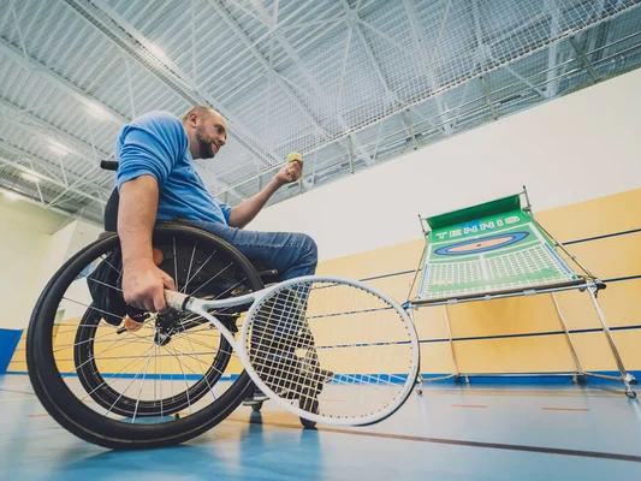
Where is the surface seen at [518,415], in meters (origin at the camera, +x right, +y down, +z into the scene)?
(0.74, 0.65, 1.11)

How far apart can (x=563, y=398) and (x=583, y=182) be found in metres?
1.74

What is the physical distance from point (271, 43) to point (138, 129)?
13.8ft

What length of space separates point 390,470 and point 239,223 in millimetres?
1178

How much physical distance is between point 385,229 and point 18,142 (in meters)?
8.35

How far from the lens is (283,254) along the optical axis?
3.15ft

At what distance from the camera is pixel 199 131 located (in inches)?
49.9

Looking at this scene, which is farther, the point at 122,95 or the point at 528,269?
the point at 122,95

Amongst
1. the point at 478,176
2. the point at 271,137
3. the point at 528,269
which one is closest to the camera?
the point at 528,269

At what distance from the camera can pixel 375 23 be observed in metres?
4.41

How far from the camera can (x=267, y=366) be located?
0.80m

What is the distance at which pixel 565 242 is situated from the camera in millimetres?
2269

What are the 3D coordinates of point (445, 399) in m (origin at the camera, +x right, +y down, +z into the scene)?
(0.65, 0.83, 1.53)

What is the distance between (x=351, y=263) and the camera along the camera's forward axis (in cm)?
314

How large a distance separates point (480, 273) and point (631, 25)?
6194 millimetres

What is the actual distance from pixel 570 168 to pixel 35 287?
11888 mm

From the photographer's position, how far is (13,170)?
7.30 m

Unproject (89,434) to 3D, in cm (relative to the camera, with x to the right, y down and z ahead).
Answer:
(-55, 46, 67)

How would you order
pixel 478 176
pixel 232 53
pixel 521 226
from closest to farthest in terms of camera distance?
pixel 521 226 → pixel 478 176 → pixel 232 53

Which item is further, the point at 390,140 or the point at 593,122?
the point at 390,140

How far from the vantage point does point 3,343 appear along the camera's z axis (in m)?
7.43

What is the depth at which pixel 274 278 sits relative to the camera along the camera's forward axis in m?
1.00
